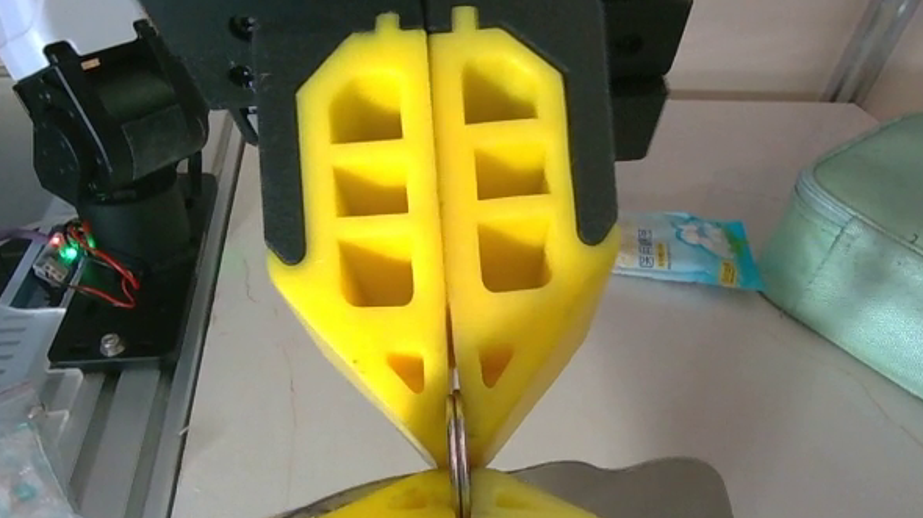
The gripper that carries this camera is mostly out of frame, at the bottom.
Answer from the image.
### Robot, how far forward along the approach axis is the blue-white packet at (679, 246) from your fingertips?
352 mm

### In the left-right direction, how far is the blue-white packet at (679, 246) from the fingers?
Right by 162 mm

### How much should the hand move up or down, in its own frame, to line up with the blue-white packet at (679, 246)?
Down by 109 mm

